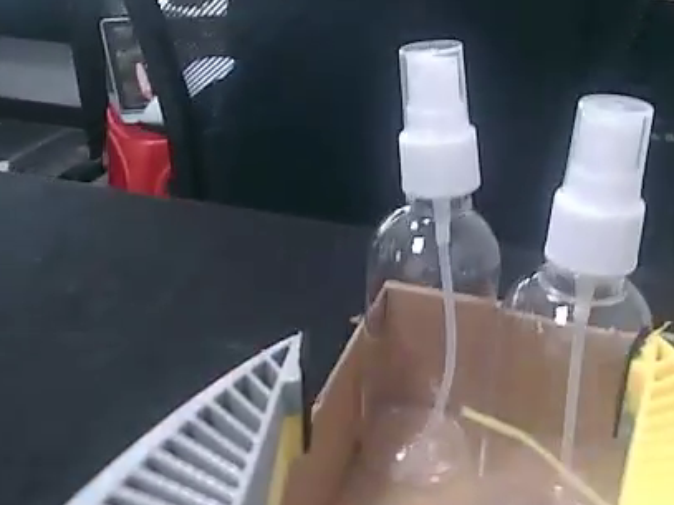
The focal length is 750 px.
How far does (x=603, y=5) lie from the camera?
0.497 metres

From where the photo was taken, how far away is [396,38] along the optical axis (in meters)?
0.542

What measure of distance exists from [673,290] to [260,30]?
362 millimetres

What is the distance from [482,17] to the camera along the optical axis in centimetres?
51.5

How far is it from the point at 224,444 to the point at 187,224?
1.145ft

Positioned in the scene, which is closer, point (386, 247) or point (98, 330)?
point (386, 247)

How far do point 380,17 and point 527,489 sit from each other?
0.374m

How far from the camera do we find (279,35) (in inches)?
22.85

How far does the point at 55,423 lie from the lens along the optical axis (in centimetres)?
30.0

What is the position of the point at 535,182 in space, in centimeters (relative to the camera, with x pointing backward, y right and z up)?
(-57.5, 15.5, 5.4)

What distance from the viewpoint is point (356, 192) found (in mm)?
626

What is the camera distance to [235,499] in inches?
3.66

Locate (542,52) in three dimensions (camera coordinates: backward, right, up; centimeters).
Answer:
(-51.9, 14.5, 14.2)

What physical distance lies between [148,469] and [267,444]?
1.7cm

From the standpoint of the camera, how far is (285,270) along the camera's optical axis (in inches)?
15.73

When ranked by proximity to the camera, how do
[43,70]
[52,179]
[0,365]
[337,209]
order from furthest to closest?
[43,70] > [337,209] > [52,179] > [0,365]

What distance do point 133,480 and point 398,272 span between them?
145 mm

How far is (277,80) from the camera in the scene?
0.602 m

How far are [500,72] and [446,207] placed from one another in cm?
34.4

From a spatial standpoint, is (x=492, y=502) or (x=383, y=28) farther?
(x=383, y=28)

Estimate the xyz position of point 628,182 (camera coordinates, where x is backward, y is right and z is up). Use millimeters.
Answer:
(-177, 70, 17)

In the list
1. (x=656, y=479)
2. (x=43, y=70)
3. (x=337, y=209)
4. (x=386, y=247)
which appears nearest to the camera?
(x=656, y=479)

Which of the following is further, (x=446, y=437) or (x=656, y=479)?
(x=446, y=437)
